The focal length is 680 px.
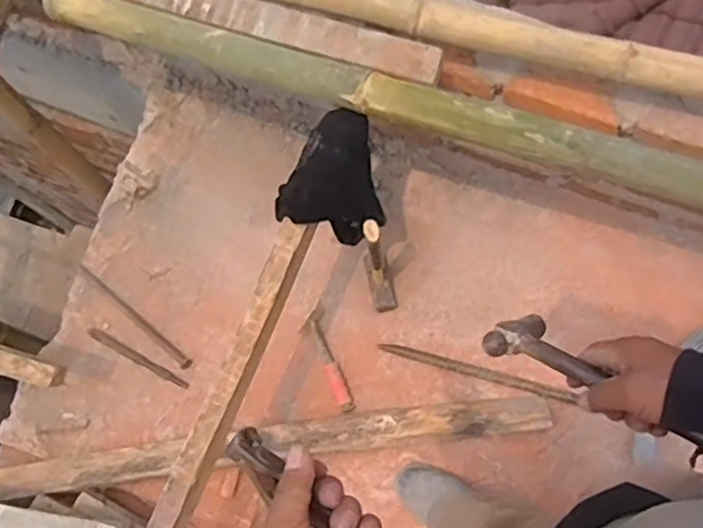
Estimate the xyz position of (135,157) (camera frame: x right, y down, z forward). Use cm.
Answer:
(-49.5, -24.2, 160.8)

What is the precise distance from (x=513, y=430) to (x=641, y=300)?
1.285 feet

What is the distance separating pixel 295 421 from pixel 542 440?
507 millimetres

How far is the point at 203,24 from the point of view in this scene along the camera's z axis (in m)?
1.20

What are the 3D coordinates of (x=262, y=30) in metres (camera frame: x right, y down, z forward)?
(-0.149, -0.396, 1.197)

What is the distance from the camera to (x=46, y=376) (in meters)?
1.32

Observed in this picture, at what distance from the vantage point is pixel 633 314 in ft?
4.56

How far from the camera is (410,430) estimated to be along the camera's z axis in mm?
1323

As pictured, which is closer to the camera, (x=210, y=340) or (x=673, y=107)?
(x=673, y=107)

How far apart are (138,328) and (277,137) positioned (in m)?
0.53

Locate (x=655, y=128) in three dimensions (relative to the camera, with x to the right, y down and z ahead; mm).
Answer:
(530, -236, 1172)

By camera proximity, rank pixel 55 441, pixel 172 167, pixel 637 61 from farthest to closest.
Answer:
pixel 172 167 → pixel 55 441 → pixel 637 61

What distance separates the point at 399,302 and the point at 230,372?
0.46m

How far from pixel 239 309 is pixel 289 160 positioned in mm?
357

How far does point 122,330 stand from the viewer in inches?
59.91

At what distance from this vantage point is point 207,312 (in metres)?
1.49

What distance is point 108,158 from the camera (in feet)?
8.37

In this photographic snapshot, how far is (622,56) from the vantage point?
1.08m

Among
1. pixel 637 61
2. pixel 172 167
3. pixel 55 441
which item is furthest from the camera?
pixel 172 167

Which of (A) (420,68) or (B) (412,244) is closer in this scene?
(A) (420,68)

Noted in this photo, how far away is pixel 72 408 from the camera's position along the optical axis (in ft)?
4.85

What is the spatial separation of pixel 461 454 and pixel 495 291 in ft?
1.17
